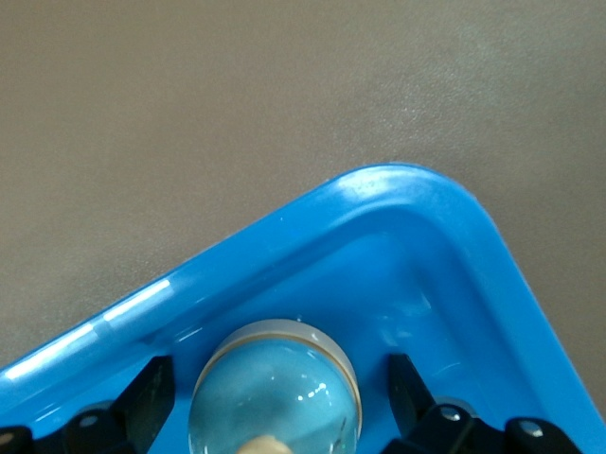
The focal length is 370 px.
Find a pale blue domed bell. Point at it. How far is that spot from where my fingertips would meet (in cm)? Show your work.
Where the fingertips would meet: pixel (281, 361), depth ~ 16.4 cm
Pale blue domed bell: pixel (285, 369), depth ~ 11.6 cm
Ahead = object depth - fingertip depth = 11.6 - 16.4 = -4.8 cm
Right of the fingertips ~ 0.5 cm
Down from the fingertips ~ -1.5 cm
Distance = sqrt(ahead**2 + right**2 + down**2) = sqrt((-4.8)**2 + 0.5**2 + (-1.5)**2) = 5.1 cm
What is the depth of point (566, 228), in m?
0.143
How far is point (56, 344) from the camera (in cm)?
11.7
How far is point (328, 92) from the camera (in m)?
0.144
